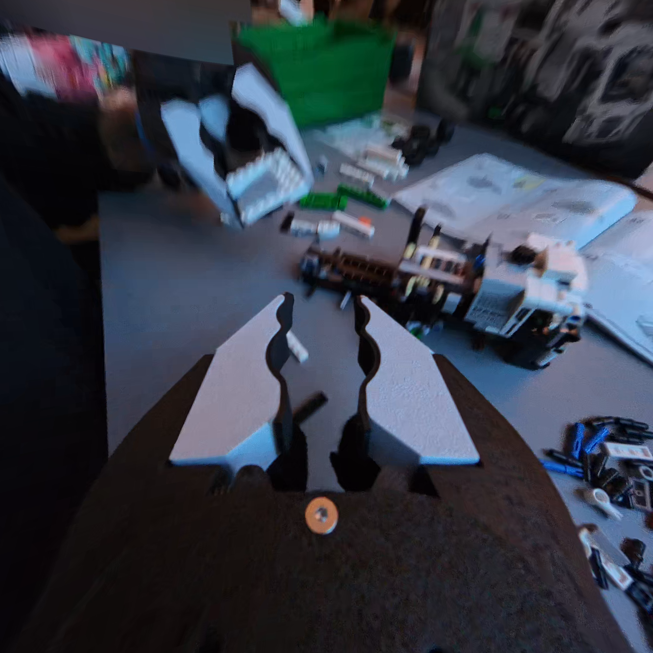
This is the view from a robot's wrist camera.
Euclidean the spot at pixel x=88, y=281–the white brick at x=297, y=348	0.23 meters
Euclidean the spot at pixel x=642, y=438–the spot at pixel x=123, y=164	0.54 meters
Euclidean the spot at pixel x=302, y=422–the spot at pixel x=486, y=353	0.15 meters
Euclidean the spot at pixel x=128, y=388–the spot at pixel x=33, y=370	0.06 meters
